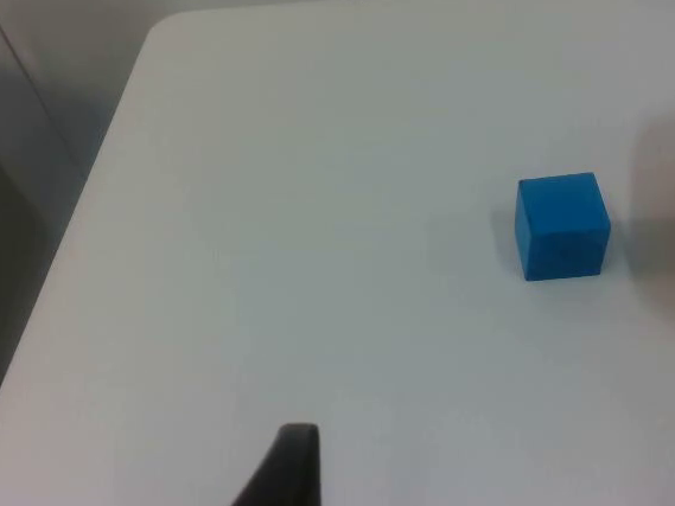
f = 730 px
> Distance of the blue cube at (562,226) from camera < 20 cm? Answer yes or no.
No
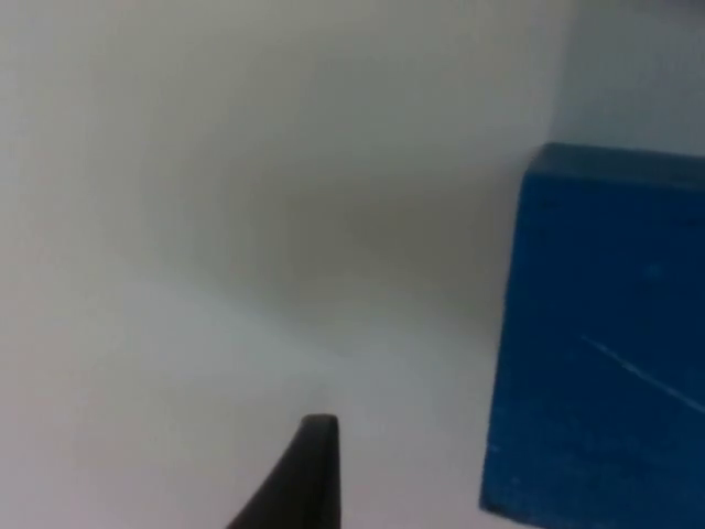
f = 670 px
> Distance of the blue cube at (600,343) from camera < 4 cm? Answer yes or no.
No
